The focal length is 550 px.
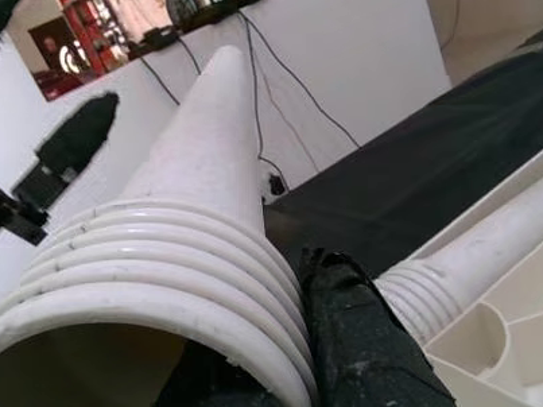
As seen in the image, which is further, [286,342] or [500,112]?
[500,112]

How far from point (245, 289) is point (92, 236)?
2.2 centimetres

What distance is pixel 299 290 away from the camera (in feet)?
0.28

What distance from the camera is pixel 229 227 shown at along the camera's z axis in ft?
0.26

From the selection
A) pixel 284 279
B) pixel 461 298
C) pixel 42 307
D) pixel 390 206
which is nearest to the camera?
pixel 42 307

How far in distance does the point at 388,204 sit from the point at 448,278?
0.700ft

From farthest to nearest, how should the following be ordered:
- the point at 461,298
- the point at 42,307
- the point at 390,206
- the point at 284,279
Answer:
1. the point at 390,206
2. the point at 461,298
3. the point at 284,279
4. the point at 42,307

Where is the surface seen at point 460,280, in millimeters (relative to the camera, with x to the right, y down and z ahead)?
(90, 38, 269)

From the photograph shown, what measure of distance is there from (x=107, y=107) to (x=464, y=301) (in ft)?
0.66

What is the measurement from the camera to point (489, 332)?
248 mm

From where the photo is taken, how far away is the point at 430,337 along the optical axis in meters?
0.24

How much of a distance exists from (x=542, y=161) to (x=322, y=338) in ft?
1.05

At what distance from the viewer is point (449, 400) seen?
2.49 inches

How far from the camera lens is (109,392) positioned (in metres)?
0.09

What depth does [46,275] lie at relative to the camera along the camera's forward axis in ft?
0.21

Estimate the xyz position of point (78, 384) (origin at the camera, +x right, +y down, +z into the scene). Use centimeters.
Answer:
(-3.2, 3.0, 8.8)

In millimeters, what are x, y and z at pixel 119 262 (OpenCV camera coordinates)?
(-18, 7, 64)

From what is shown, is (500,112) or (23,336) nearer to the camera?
(23,336)

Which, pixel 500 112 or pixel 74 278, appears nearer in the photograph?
pixel 74 278

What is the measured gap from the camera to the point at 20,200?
24.4cm

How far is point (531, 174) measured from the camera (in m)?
0.34
